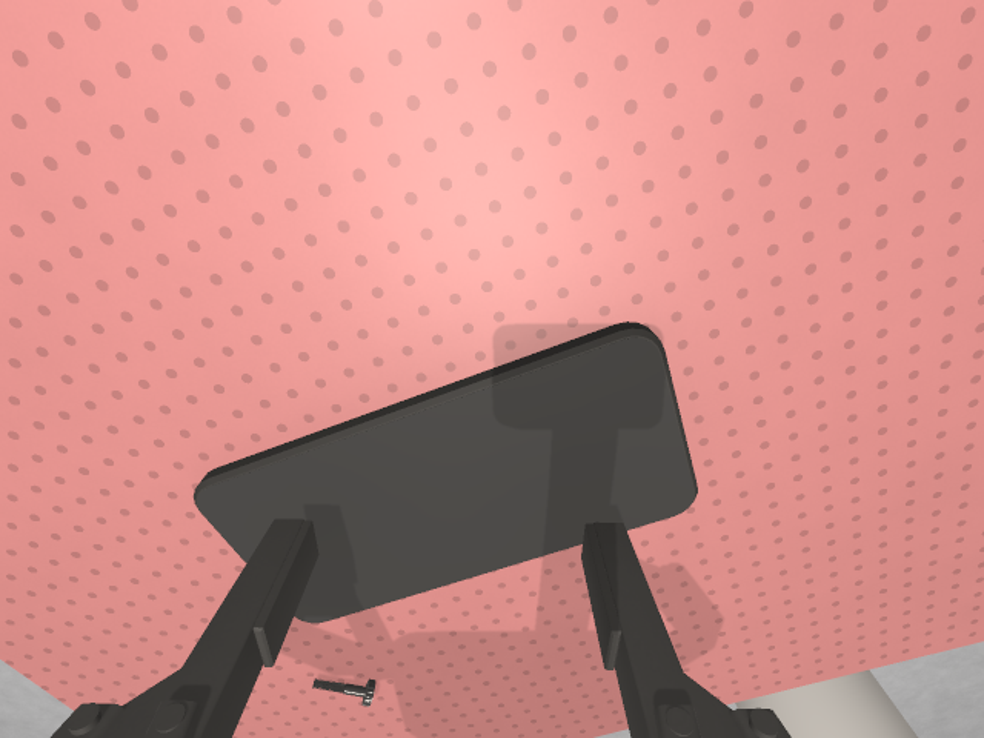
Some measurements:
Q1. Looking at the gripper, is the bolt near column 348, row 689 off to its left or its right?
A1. Left.

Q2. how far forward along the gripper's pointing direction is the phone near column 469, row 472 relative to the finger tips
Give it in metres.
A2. 0.019m.

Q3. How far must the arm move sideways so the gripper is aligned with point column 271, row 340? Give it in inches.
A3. 2.0in left.

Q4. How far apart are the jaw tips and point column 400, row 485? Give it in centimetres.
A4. 2.5cm.

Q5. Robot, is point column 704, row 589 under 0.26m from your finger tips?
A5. Yes.

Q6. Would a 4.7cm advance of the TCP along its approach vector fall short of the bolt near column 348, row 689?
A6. No.

